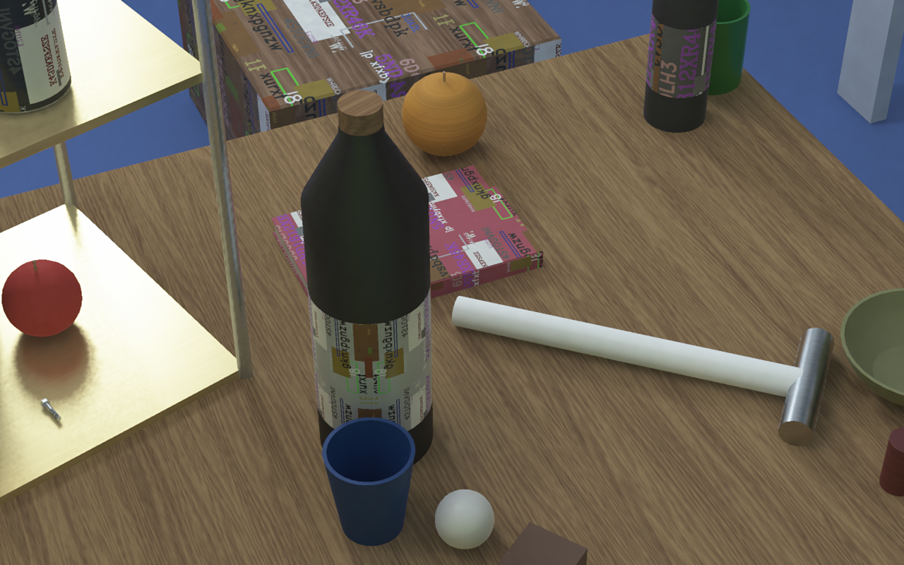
Taking the bottle at 369,277 as the reference, the hammer at 673,357 is farther away by 0.6 feet.
Taking the ball at 464,519 as the reference, the spot at pixel 439,322 is farther away by 0.7 feet.
Taking the spot at pixel 813,394 as the reference, the spot at pixel 594,116 is farther away by 1.1 feet.
From the viewpoint of this photo, the cup at 366,462 is 4.0 feet away.
The spot at pixel 310,366 sits 4.4 feet from the camera.
The spot at pixel 356,540 appears at a camera distance of 4.0 feet.
